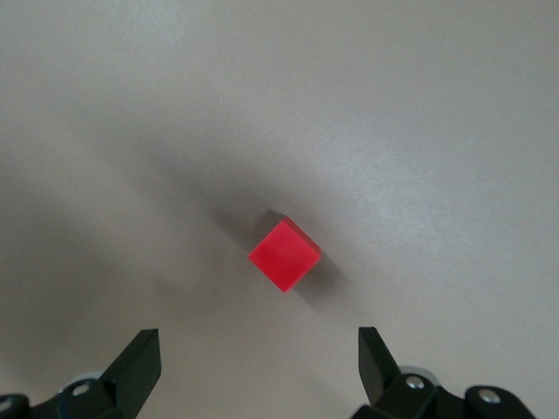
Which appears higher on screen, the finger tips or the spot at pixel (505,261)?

the spot at pixel (505,261)

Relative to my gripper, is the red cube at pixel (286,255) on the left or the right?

right

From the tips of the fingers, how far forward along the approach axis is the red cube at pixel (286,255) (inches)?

about 2.6 in

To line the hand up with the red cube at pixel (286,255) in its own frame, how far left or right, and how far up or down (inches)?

0.6 in right and 0.9 in up

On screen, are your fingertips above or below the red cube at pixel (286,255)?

below

